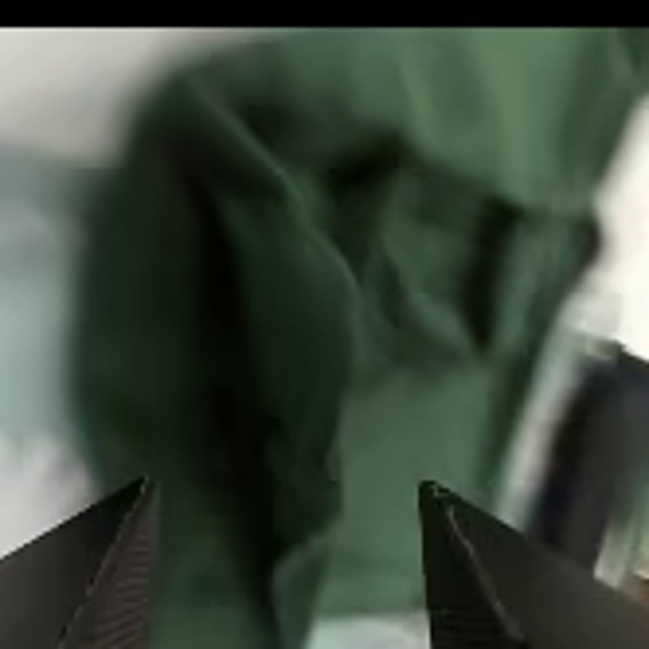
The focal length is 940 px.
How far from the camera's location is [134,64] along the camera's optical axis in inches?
9.44

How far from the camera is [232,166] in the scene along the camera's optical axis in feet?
0.911

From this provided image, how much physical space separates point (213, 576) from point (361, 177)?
153mm

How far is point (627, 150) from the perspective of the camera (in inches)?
24.92

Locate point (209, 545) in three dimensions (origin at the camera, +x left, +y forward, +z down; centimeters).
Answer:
(4.0, 32.2, 7.7)

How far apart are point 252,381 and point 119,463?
5.7cm

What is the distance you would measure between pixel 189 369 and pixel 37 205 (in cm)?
8.2

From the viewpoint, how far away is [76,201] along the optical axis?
23.4 centimetres

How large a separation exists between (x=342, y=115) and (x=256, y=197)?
0.055m

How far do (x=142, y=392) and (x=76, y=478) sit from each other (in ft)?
0.104

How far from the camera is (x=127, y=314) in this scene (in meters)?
0.259

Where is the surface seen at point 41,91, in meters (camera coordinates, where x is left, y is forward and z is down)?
(0.065, 0.216, -0.053)

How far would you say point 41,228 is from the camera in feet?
0.741

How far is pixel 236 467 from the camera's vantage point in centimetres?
32.3

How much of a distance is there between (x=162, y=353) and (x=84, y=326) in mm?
35

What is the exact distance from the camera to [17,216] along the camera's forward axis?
0.219 m

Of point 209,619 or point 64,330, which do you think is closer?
point 64,330

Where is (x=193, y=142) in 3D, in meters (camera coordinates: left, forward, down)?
(0.037, 0.266, -0.051)

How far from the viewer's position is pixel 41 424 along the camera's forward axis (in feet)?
0.792
